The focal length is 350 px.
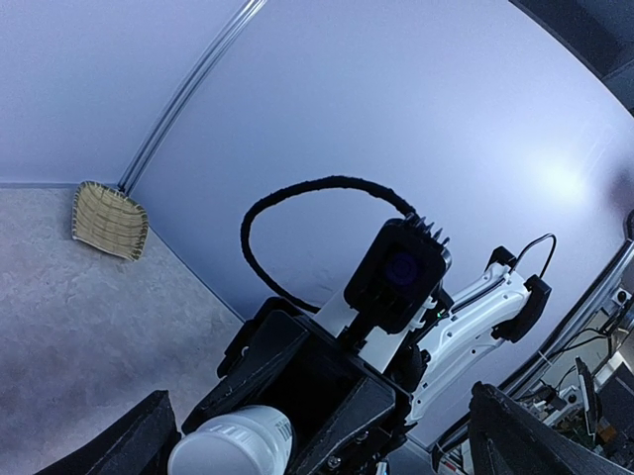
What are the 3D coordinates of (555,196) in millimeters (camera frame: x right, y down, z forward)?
(493, -87, 611)

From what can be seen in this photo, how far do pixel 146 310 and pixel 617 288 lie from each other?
37.11 inches

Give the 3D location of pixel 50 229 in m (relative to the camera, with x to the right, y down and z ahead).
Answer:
(-0.456, -0.015, 0.475)

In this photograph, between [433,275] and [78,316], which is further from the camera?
[78,316]

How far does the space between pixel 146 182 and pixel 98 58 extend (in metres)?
0.38

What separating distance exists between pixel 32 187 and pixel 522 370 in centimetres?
109.0

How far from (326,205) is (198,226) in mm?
311

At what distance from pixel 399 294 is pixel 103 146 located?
76.3cm

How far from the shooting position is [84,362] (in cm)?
35.2

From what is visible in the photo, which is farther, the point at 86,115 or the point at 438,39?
the point at 438,39

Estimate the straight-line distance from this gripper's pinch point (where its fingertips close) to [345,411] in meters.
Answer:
0.04

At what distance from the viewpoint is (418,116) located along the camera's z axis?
661mm

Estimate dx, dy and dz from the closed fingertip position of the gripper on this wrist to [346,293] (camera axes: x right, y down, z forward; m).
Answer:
(0.012, -0.024, 0.071)

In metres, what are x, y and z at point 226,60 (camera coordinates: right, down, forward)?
(-0.218, -0.422, 0.742)

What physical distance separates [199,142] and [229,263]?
296 millimetres

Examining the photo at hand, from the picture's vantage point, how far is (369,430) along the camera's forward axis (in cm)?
15.0

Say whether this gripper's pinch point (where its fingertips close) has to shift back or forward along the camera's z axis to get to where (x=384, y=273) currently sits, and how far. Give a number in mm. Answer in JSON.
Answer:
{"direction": "forward", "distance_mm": 64}

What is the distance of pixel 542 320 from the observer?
0.64 metres

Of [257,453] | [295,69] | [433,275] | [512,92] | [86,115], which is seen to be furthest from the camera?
[295,69]

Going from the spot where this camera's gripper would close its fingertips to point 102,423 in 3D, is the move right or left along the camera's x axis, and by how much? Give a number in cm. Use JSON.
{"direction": "left", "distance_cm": 24.6}

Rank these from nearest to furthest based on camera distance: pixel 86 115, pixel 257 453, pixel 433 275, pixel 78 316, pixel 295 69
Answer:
pixel 257 453 → pixel 433 275 → pixel 78 316 → pixel 86 115 → pixel 295 69

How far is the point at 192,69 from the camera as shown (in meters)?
0.73

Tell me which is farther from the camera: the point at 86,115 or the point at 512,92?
the point at 512,92

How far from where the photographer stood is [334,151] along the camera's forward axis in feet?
2.32

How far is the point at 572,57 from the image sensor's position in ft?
1.84

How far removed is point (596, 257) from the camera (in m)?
0.60

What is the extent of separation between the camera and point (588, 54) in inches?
27.67
